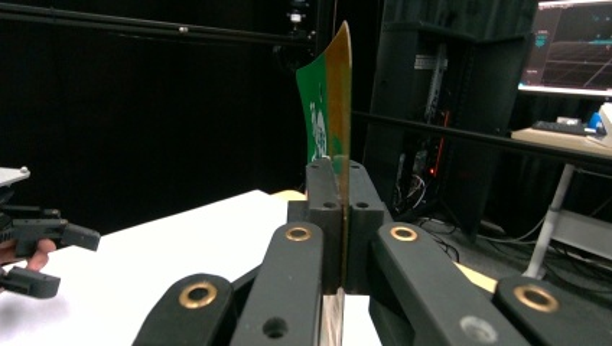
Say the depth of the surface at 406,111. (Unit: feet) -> 5.2
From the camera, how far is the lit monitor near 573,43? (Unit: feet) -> 4.0
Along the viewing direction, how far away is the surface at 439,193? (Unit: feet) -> 6.9
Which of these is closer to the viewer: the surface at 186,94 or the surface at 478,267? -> surface at 186,94
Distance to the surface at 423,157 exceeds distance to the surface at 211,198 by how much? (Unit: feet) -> 1.6
